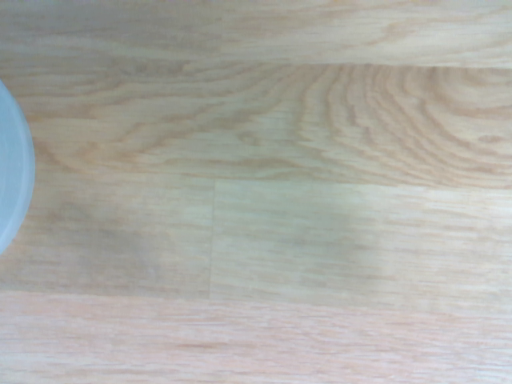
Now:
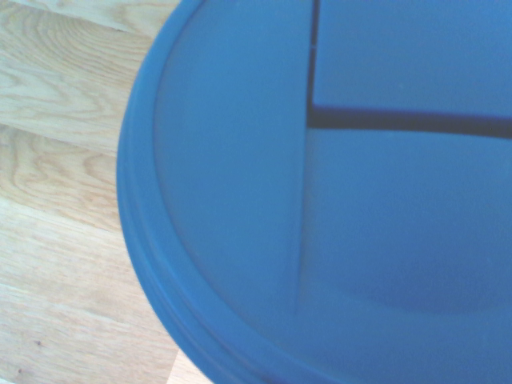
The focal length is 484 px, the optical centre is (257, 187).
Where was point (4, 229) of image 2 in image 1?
out of view
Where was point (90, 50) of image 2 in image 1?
out of view
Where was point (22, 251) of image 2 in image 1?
out of view
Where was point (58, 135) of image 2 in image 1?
out of view
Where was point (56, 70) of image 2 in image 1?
out of view
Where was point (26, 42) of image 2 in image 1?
out of view
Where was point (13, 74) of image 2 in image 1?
out of view
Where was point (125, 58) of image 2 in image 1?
out of view
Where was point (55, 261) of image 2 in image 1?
out of view
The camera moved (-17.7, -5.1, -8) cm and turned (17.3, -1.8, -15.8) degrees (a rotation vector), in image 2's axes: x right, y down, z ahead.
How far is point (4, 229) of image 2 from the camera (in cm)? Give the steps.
In image 1: out of view, so can't triangulate
Depth by eye ~ 31.3 cm
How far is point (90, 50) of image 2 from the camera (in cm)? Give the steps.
In image 1: out of view, so can't triangulate
Depth by eye ~ 36.4 cm
